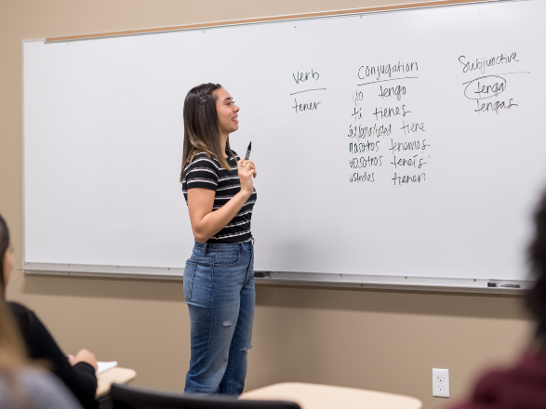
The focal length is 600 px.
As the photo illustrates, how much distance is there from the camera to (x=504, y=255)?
256 centimetres

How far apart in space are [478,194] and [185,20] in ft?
5.39

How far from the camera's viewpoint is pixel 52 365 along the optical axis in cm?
140

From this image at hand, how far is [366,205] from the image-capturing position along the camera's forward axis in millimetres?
2726

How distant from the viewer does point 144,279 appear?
122 inches

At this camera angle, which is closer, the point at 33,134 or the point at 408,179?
the point at 408,179

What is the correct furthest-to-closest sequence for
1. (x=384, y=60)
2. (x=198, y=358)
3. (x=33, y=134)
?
(x=33, y=134)
(x=384, y=60)
(x=198, y=358)

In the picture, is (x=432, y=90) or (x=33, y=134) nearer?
(x=432, y=90)

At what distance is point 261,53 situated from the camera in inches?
113

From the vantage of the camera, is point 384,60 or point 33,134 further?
point 33,134

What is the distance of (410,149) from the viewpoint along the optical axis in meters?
2.68

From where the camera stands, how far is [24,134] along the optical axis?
3251 mm

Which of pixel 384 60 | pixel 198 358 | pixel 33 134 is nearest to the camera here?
pixel 198 358

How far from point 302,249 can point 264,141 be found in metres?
0.54

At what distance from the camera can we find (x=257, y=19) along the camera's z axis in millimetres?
2873

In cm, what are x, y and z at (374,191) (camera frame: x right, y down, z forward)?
(46, -6, 272)

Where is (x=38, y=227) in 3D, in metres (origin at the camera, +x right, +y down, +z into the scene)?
(-1.27, 0.12, 3.25)

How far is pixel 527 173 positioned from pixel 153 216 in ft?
5.76

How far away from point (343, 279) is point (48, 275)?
163 cm

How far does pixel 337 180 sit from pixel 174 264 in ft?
3.02

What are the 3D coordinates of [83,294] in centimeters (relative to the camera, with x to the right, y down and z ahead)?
(-101, 48, 321)

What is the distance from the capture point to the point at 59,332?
325cm

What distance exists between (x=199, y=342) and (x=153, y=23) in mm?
1675
